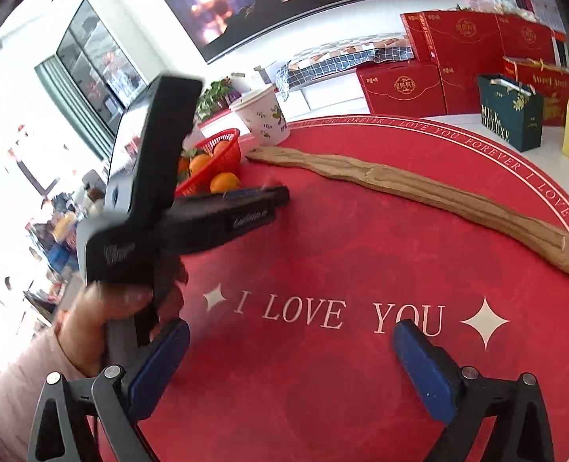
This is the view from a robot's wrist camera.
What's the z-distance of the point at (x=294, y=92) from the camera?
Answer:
Around 1386 millimetres
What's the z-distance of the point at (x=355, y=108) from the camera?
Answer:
Around 1340 millimetres
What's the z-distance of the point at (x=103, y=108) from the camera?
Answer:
Around 1852 millimetres
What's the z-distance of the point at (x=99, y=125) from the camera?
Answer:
Around 1871 millimetres
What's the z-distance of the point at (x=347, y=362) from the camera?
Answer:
Around 111 millimetres
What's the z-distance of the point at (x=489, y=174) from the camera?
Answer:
Around 143 millimetres
